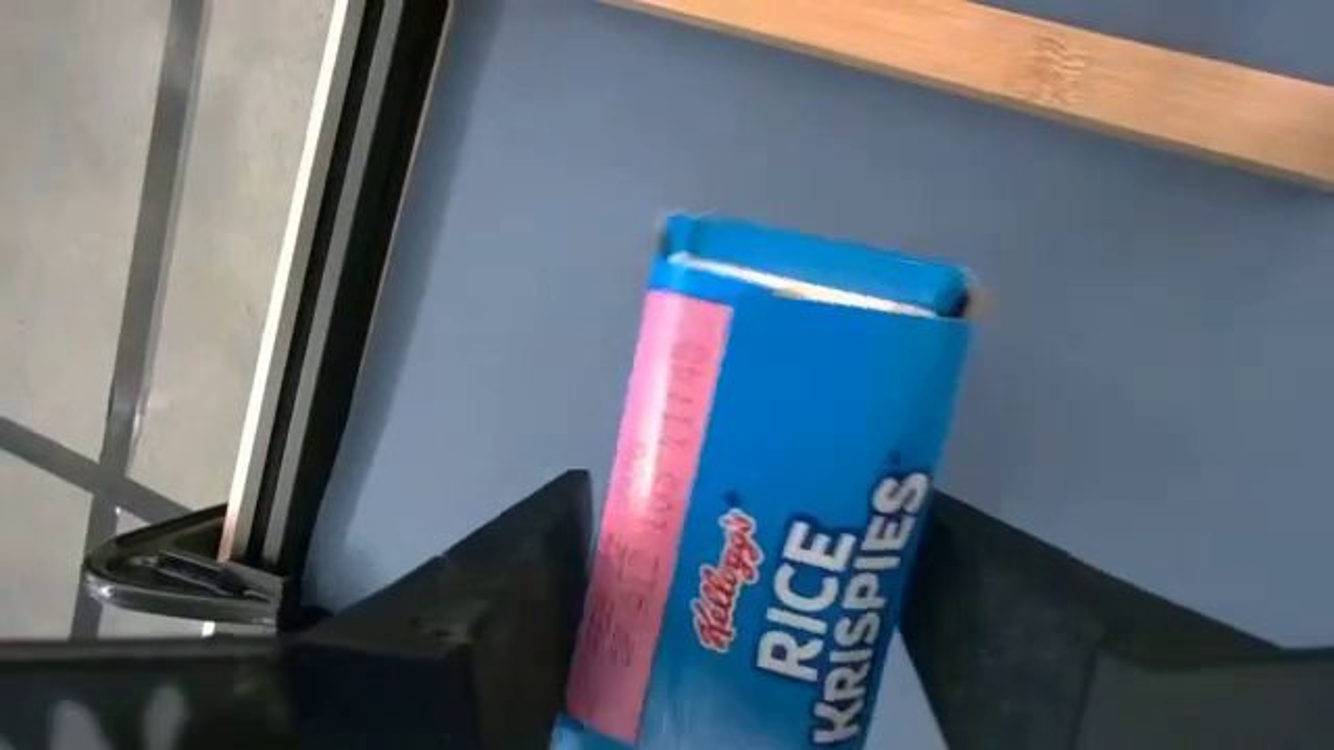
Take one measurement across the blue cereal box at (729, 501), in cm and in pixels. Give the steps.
Real size ≈ 3.7 cm
Opposite edges: (611, 477), (919, 541)
Apparent size = sqrt((919 - 611)^2 + (541 - 477)^2) = 315 px
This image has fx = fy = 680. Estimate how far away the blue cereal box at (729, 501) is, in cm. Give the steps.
Depth = focal length * real size / apparent size = 680 * 3.7 / 315 = 8.0 cm
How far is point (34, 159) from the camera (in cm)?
119.1
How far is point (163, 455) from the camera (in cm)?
121.2
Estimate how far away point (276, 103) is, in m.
1.063
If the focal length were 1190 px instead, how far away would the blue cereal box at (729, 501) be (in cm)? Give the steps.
Depth = focal length * real size / apparent size = 1190 * 3.7 / 315 = 14.0 cm
